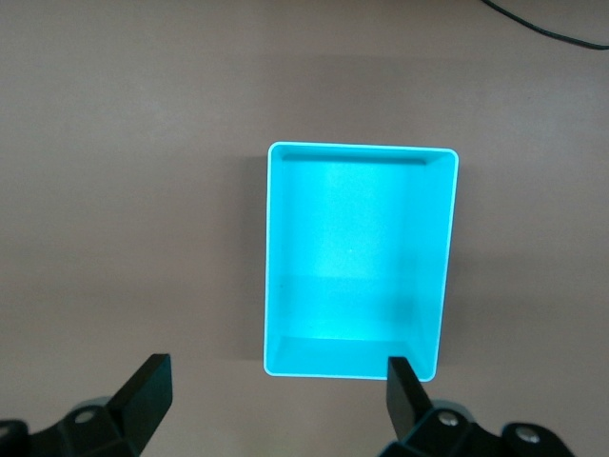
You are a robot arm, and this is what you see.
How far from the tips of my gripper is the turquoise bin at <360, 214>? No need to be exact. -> Estimated at 0.42 meters.
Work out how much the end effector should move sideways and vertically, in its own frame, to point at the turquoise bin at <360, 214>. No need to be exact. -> Move 0.10 meters to the right and 0.04 meters up.
